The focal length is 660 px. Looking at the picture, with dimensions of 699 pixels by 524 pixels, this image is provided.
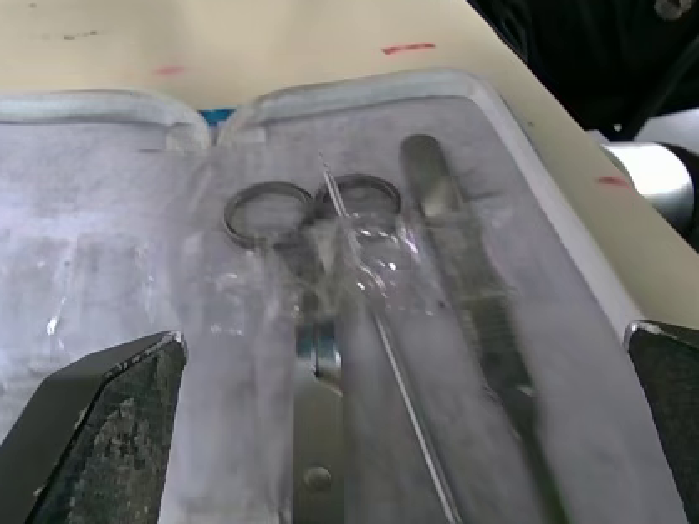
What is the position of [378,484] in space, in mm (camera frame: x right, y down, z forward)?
(5, 41, 120)

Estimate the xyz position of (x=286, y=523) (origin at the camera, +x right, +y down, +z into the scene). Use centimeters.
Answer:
(-1.1, 4.7, 11.5)

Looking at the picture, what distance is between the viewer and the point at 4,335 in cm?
14.4

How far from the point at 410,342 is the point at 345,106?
0.317ft

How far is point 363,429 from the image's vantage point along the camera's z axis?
5.08 inches

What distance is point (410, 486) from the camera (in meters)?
0.120

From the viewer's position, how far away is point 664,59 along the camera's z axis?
31.69 inches

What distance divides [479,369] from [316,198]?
6.8 cm

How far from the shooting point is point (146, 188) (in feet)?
0.604

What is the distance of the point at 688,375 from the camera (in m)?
0.083

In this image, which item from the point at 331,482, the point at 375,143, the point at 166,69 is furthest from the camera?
the point at 166,69

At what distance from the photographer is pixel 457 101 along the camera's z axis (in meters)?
0.207

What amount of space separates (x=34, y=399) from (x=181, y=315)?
0.078 meters

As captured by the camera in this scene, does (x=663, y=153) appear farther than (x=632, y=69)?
No

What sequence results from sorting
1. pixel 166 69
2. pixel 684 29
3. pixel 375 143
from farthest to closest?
pixel 684 29 → pixel 166 69 → pixel 375 143

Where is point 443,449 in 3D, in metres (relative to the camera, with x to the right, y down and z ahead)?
(0.018, 0.036, 0.124)

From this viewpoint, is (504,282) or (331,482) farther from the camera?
(504,282)

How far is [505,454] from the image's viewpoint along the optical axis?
0.123 metres

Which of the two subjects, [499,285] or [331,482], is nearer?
[331,482]

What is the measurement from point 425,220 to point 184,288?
0.063 meters

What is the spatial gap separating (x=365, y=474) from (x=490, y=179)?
9.2 centimetres

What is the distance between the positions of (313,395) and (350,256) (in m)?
0.041

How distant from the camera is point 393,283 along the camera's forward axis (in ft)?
0.507
